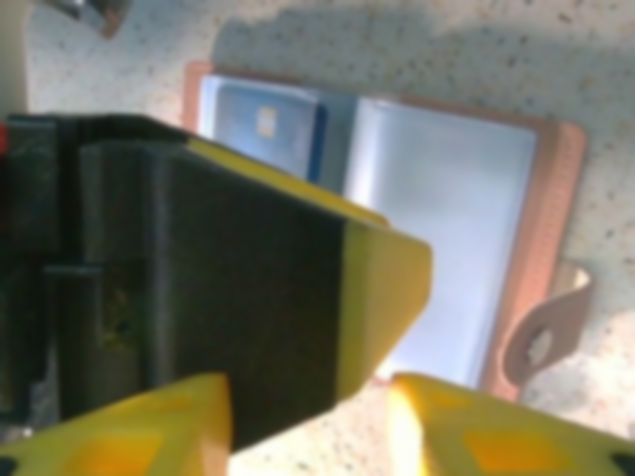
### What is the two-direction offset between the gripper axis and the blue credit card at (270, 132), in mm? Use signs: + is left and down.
(+13, -4)

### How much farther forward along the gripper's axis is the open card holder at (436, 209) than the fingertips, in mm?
89

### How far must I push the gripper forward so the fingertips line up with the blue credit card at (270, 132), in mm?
127

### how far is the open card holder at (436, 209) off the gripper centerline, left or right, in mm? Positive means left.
-43

